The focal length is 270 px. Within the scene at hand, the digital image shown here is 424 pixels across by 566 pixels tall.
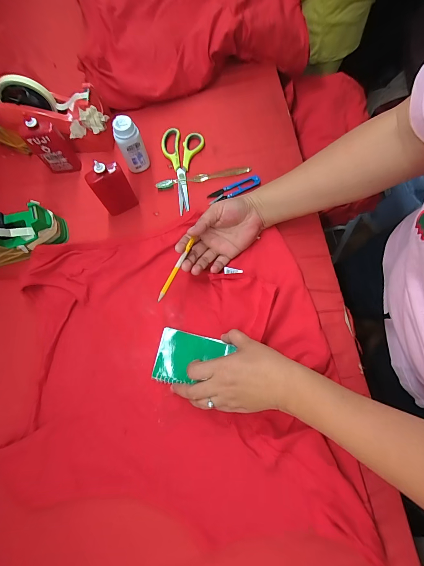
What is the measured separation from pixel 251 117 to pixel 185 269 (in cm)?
37.2

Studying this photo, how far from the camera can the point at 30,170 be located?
538 mm

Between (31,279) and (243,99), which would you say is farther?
(243,99)

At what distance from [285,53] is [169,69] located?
0.26 metres

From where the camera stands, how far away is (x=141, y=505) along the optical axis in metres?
0.39

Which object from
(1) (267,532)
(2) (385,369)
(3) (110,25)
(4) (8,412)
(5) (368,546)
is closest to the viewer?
(5) (368,546)

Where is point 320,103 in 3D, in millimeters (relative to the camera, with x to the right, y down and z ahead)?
(252, -415, 633)

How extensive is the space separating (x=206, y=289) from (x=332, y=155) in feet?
0.89

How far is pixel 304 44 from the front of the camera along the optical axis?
1.993ft

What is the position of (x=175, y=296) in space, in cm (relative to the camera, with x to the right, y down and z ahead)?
(-6.1, 2.3, 46.5)

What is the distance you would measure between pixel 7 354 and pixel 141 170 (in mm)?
395

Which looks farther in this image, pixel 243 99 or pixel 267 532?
pixel 243 99

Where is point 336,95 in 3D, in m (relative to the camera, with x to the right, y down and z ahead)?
(0.294, -0.441, 0.644)

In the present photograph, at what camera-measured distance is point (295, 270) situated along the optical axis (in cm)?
45.3

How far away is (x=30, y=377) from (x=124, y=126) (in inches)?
16.81

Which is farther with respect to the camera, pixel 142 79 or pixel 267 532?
pixel 142 79

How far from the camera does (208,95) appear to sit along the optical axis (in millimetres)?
580

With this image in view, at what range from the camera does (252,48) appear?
1.852 feet

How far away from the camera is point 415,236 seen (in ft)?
0.91

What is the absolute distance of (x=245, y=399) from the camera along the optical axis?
13.78 inches

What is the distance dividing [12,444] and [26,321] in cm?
18.3

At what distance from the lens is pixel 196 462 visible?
39.9 centimetres

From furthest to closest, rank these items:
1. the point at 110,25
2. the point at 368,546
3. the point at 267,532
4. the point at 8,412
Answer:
1. the point at 110,25
2. the point at 8,412
3. the point at 267,532
4. the point at 368,546
